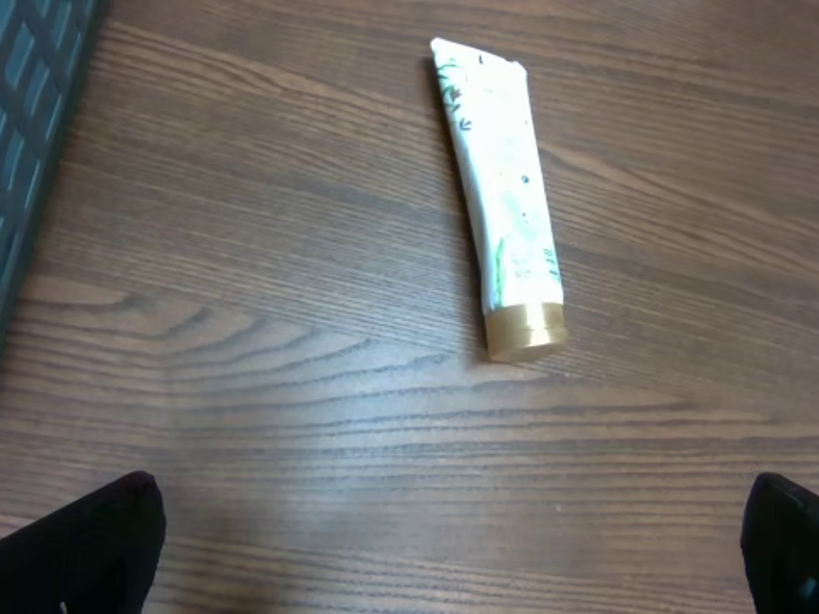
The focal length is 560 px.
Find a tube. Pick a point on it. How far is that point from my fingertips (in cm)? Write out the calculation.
Where the fingertips would meet: at (439, 504), depth ≈ 9.5 cm
Tube: at (482, 79), depth ≈ 35.7 cm
Ahead = object depth - fingertip depth = 35.7 - 9.5 = 26.2 cm
Right of the fingertips ≈ 2.5 cm
Down from the fingertips ≈ -18.2 cm
Straight-line distance = √(ahead² + right² + down²) = √(26.2² + 2.5² + (-18.2)²) = 32.0 cm
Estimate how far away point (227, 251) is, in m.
0.322
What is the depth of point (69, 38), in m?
0.276
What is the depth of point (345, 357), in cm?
32.7
